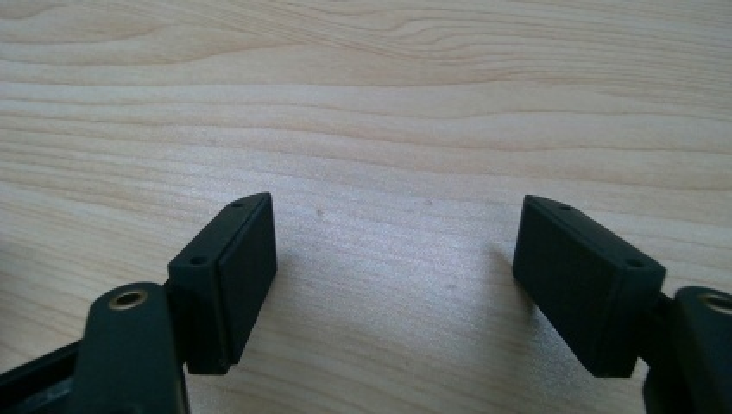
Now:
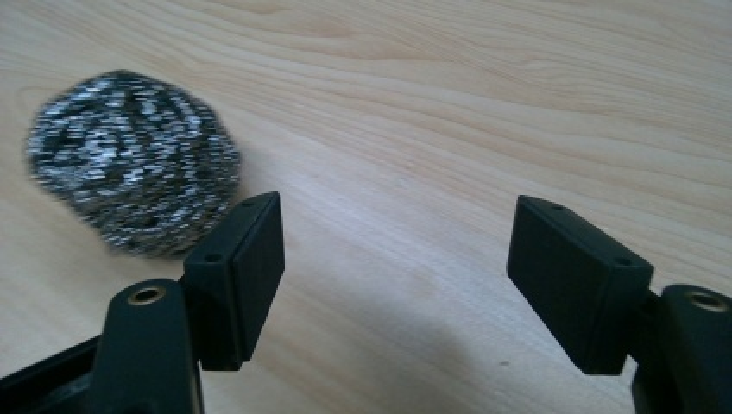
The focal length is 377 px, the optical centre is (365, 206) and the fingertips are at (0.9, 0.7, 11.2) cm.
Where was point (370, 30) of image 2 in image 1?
[183, 17]
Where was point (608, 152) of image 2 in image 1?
[520, 132]
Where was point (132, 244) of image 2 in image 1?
out of view
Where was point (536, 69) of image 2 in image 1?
[412, 34]
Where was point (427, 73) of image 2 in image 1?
[268, 66]
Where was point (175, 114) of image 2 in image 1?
out of view
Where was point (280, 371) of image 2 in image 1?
out of view
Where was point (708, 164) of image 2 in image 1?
[639, 123]
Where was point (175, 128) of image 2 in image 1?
out of view
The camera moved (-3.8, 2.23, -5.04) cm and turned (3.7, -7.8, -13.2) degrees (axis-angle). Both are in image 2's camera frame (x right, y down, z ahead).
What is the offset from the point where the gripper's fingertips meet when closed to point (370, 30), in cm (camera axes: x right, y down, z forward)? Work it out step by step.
In image 1: (183, 17)
Lens distortion: small
With the camera's turn undone = (183, 17) rotated by (-3.7, 7.8, 13.2) degrees = (287, 26)
Shift in x = 287 - 370 = -83 px
Pixels from centre = 287 - 365 = -78 px
Depth = (focal length * move right - pixels from centre * move ahead) / shift = (377 * (-3.8) - (-78) * (-5.04)) / (-83) = (-1432.6 - 393.12) / (-83) = -1825.72 / (-83) = 22.0 cm
Right of the camera = (x - centre x) * depth / focal length = (370 - 365) * 22.0 / 377 = 0.3 cm
Down from the camera = (y - centre y) * depth / focal length = (30 - 206) * 22.0 / 377 = -10.3 cm
Offset = (right, down, depth) - fingertips = (0.3, -10.3, 22.0) - (0.9, 0.7, 11.2) = (-0.6, -11.0, 10.8) cm
Is that point where the fingertips would close? no
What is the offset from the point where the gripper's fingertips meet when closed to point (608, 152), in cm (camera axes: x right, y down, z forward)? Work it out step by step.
In image 1: (520, 132)
Lens distortion: small
With the camera's turn undone = (520, 132) rotated by (-3.7, 7.8, 13.2) degrees = (593, 198)
Shift in y = 198 - 152 = 46 px
Pixels from centre = 198 - 206 = -8 px
Depth = (focal length * move down - pixels from centre * move ahead) / shift = (377 * 2.23 - (-8) * (-5.04)) / 46 = (840.71 - 40.32) / 46 = 800.39 / 46 = 17.4 cm
Right of the camera ≈ 11.4 cm
Down from the camera ≈ -2.5 cm
Offset = (right, down, depth) - fingertips = (11.4, -2.5, 17.4) - (0.9, 0.7, 11.2) = (10.5, -3.2, 6.2) cm
Is that point where the fingertips would close? no
